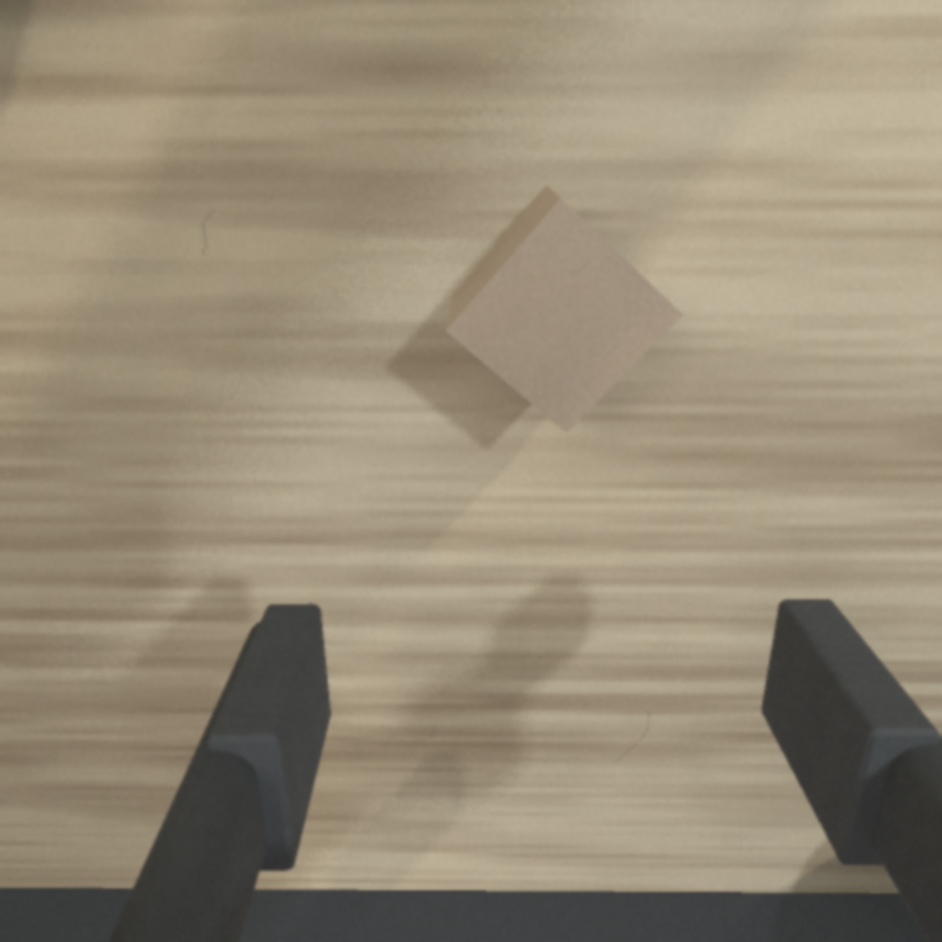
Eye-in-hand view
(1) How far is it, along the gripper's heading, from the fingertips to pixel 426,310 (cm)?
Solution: 5.0
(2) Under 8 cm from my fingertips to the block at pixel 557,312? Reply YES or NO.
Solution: YES
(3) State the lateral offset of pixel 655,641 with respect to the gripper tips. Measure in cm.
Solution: 2.9 right
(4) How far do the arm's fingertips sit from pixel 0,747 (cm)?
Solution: 14.5
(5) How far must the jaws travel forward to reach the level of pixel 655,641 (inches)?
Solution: 2.0
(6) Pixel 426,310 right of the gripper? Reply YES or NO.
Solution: NO
